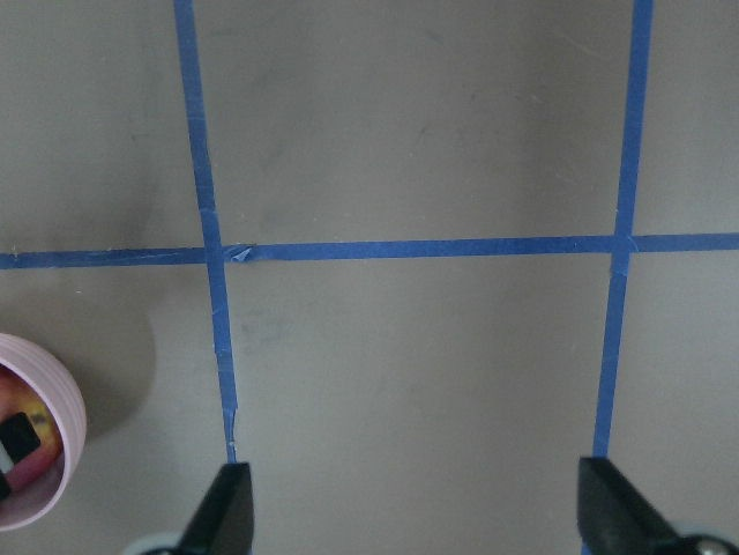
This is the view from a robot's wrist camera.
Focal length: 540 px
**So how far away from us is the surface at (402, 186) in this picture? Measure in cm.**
The depth of the surface at (402, 186) is 29.5 cm.

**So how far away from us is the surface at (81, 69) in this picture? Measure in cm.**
The depth of the surface at (81, 69) is 28.2 cm.

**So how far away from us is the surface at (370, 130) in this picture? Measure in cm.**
The depth of the surface at (370, 130) is 28.7 cm.

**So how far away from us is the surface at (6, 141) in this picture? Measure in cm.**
The depth of the surface at (6, 141) is 29.3 cm.

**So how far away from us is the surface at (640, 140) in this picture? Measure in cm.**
The depth of the surface at (640, 140) is 28.6 cm.

